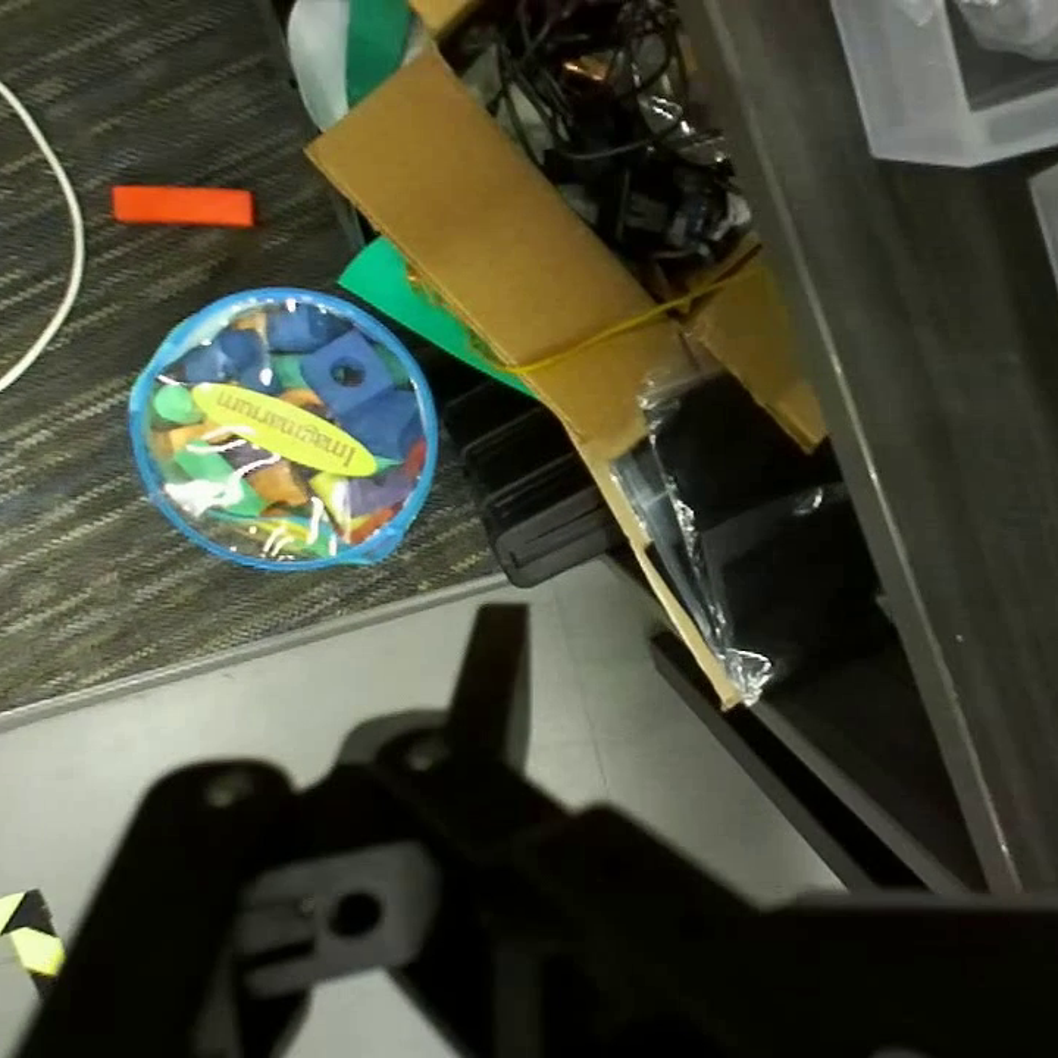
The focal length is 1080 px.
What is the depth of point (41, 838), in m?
1.54
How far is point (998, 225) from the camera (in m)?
0.36
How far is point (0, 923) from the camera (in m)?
1.54
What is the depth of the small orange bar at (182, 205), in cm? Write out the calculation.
Actual size ≈ 17.3 cm
Edge pixels: (110, 204), (256, 208)
Size in pixels = √((256 - 110)² + (208 - 204)²) = 146 px
Depth = focal length × actual size / size in pixels = 1080 × 17.3 / 146 = 128.0 cm
